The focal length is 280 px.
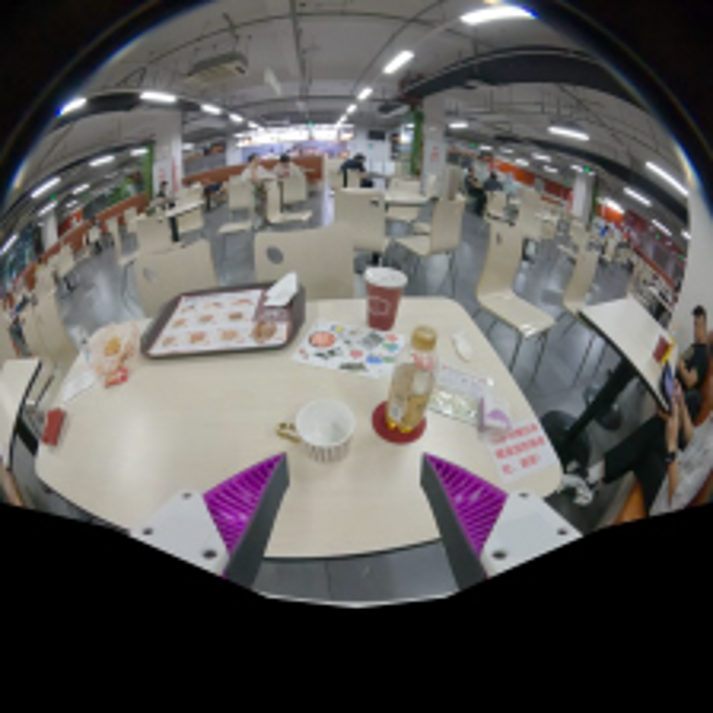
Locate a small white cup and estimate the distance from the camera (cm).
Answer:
[323,428], 41.3 cm

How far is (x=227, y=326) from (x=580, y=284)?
2052 mm

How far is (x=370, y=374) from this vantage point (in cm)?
52.4

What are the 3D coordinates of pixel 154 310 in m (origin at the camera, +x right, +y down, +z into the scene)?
(-0.782, -0.171, 0.842)

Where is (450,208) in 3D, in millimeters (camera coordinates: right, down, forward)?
(646, -1028, 1681)

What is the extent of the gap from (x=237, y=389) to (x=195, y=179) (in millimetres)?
7363

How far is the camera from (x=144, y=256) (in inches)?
29.09

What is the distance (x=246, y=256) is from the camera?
2889 millimetres

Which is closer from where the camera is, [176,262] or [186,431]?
[186,431]

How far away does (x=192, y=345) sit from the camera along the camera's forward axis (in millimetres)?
555

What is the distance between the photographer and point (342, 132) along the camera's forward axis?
5481 millimetres

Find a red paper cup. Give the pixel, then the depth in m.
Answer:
(383, 300), 0.571 m

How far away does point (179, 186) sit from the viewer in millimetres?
4671

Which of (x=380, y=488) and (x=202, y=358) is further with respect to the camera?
(x=202, y=358)

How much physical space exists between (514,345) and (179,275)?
6.895 feet

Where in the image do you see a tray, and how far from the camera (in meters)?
(218, 323), 0.621 meters

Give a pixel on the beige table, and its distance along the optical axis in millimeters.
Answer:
(192, 431), 397 millimeters

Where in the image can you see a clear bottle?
(409, 386)

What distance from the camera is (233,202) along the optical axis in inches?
122.53

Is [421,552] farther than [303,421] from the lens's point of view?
Yes

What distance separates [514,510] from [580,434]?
5.221 feet

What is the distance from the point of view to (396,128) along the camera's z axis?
550.5 cm
